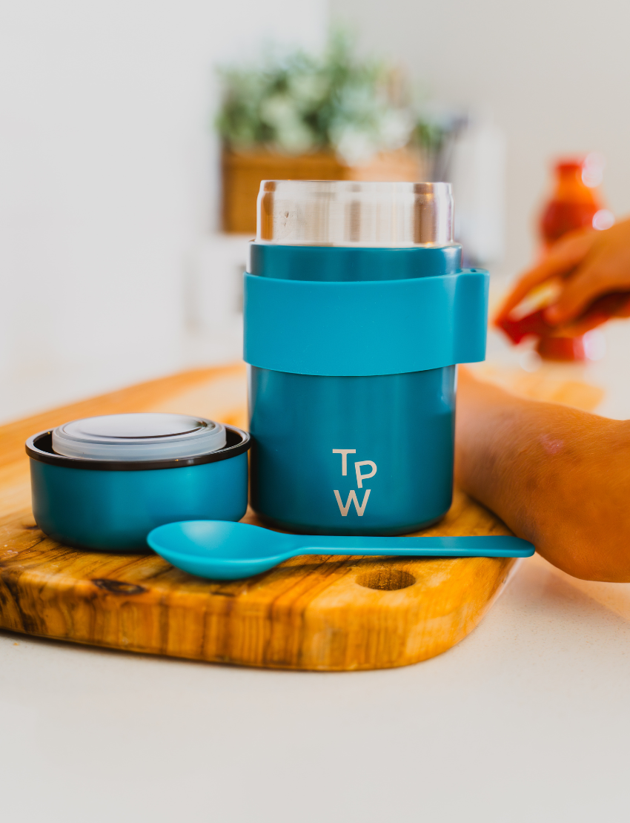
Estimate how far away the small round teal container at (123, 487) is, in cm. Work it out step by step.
Opposite edges: (32, 492), (248, 485)
Physical span across the view: about 10.4 cm
Span in pixels = sqrt((248 - 32)^2 + (492 - 485)^2) = 216 px
Focal length: about 790 px
Distance from the camera = focal length * physical span / span in pixels = 790 * 10.4 / 216 = 38.0 cm
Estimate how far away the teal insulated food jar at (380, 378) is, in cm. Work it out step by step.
Opposite edges: (365, 181), (365, 534)
Physical span across the view: about 18.0 cm
Span in pixels = 534 - 181 = 353 px
Distance from the camera = focal length * physical span / span in pixels = 790 * 18.0 / 353 = 40.3 cm
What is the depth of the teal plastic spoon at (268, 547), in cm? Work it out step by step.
Opposite edges: (153, 550), (535, 550)
Physical span across the view: about 17.8 cm
Span in pixels = 535 - 153 = 382 px
Distance from the camera = focal length * physical span / span in pixels = 790 * 17.8 / 382 = 36.8 cm
